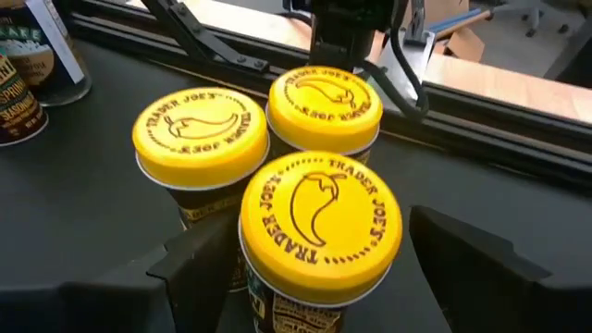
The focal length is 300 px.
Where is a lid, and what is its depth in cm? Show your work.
Location: (321, 227)
Opposite edges: (246, 190), (391, 262)
Apparent size = √((391 − 246)² + (262 − 190)²) = 162 px
Real size ≈ 4.6 cm
Depth = focal length × real size / apparent size = 300 × 4.6 / 162 = 8.5 cm
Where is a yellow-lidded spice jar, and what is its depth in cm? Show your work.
Location: (324, 104)
Opposite edges: (266, 109), (380, 116)
Apparent size = √((380 − 266)² + (116 − 109)²) = 114 px
Real size ≈ 4.7 cm
Depth = focal length × real size / apparent size = 300 × 4.7 / 114 = 12.4 cm
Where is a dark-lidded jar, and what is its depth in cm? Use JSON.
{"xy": [35, 41], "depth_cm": 23.7}
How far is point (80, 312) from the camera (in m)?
0.04
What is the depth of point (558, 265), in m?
0.20
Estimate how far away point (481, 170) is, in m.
0.25
